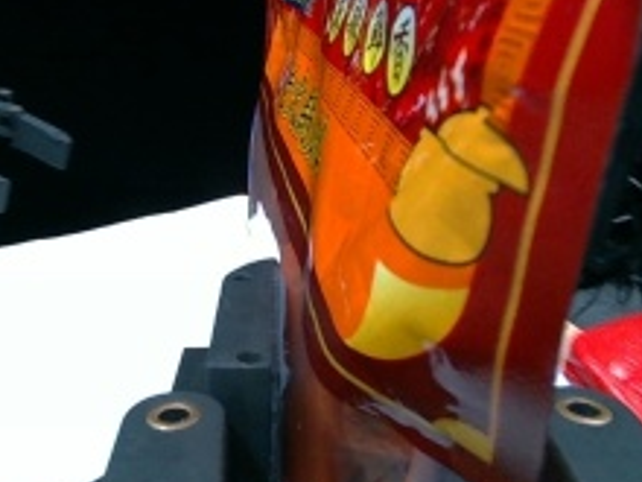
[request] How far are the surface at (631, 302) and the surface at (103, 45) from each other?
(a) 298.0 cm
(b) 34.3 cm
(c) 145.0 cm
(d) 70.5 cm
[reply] c
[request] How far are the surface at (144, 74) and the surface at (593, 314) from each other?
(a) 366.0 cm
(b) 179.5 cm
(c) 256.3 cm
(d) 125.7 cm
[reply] d
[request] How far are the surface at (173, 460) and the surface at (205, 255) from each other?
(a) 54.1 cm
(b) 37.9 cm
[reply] a
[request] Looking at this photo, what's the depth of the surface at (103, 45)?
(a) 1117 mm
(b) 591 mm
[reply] a
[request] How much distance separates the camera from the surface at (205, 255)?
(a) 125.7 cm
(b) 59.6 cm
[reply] b
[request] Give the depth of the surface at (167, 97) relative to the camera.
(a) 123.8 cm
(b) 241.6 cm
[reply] a
